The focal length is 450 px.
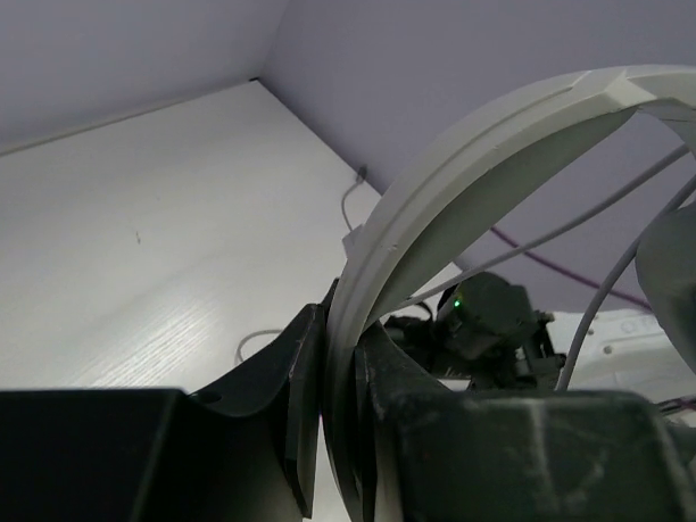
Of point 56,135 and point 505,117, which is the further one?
point 56,135

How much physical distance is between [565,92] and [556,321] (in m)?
0.367

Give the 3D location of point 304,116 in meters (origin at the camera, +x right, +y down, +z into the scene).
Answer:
(-0.092, -0.304, 0.940)

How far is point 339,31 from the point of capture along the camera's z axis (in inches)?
31.79

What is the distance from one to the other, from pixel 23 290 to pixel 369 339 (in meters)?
0.539

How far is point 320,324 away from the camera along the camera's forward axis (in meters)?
0.126

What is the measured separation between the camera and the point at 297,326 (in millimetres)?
122

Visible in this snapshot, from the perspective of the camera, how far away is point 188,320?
57.2 cm

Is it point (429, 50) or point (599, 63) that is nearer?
point (599, 63)

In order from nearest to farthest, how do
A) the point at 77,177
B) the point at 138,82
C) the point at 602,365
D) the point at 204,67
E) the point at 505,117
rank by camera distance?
the point at 505,117 → the point at 602,365 → the point at 77,177 → the point at 138,82 → the point at 204,67

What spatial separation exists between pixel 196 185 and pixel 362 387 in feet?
2.223

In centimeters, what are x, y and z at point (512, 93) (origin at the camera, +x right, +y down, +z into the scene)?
(3.8, -3.9, 10.3)

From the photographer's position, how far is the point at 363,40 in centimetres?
79.3

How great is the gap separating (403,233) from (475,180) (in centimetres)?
2.5

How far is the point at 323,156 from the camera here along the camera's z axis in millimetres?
892

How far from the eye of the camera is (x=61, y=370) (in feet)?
1.558

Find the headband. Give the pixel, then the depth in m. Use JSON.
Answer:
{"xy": [479, 156], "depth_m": 0.096}

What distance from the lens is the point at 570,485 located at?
29 mm
